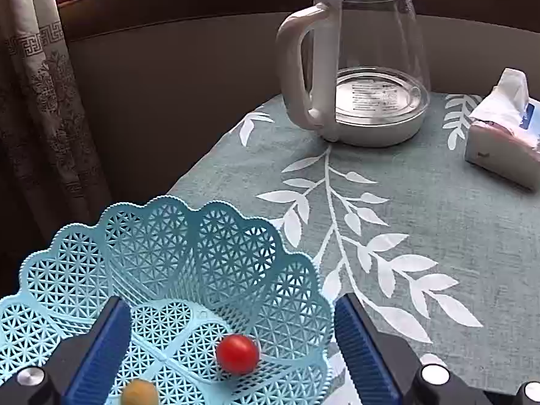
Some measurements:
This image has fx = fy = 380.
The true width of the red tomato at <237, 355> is 3 centimeters.
